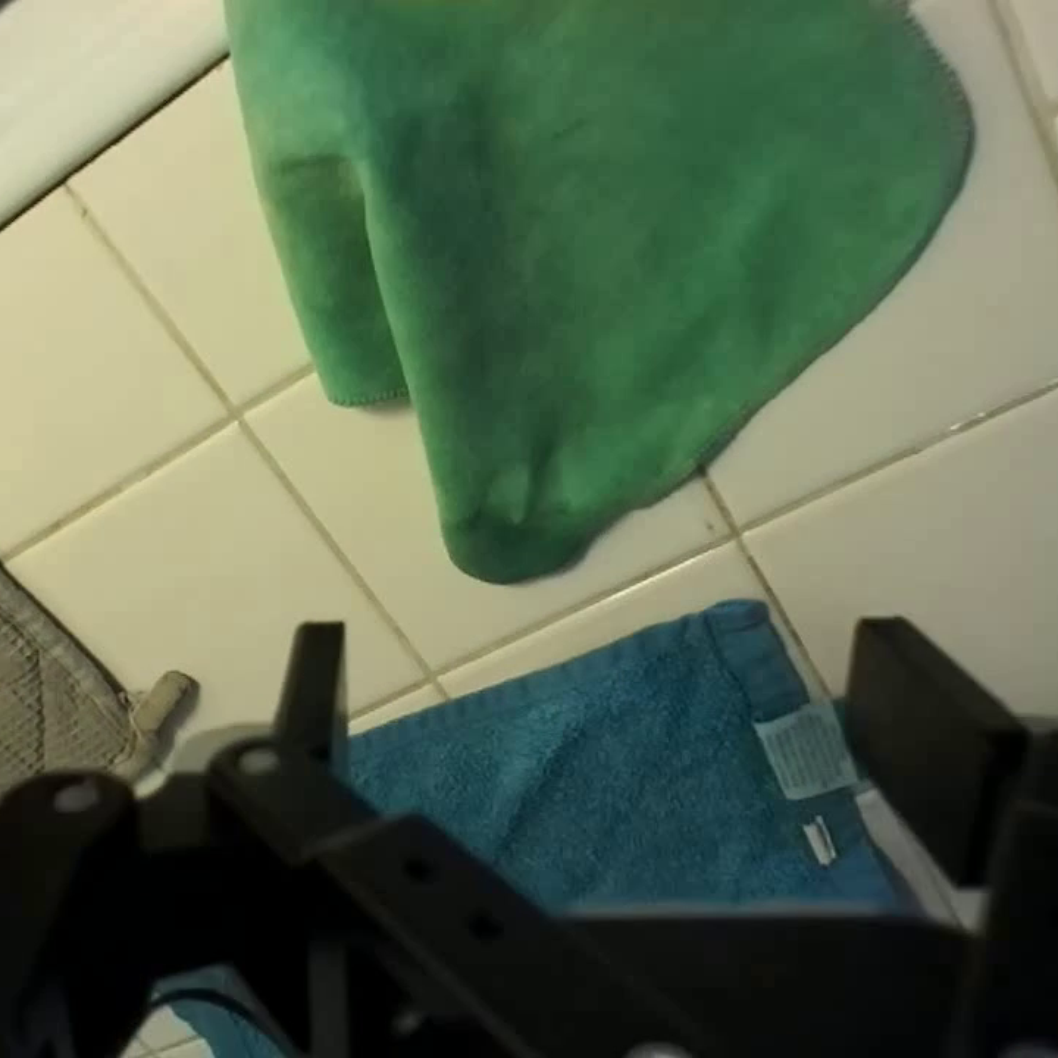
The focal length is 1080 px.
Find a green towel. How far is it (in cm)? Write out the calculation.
Location: (610, 193)
Endpoints: (291, 290), (886, 290)
Span in the image = 886 - 291 = 595 px
Actual span ≈ 15.9 cm
Depth = focal length × actual span / span in the image = 1080 × 15.9 / 595 = 28.9 cm
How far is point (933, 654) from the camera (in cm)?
14.4
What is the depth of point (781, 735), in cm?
34.9
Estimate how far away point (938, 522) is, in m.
0.320
